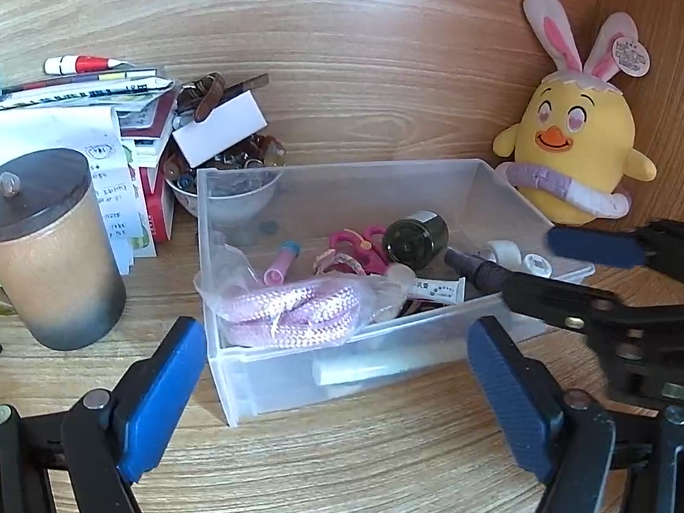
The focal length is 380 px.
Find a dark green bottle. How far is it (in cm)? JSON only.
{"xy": [411, 243], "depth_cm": 27.3}
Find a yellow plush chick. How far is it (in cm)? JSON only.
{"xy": [573, 151], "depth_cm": 33.7}
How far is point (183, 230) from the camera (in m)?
0.325
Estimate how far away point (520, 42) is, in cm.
38.5
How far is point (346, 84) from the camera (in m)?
0.370
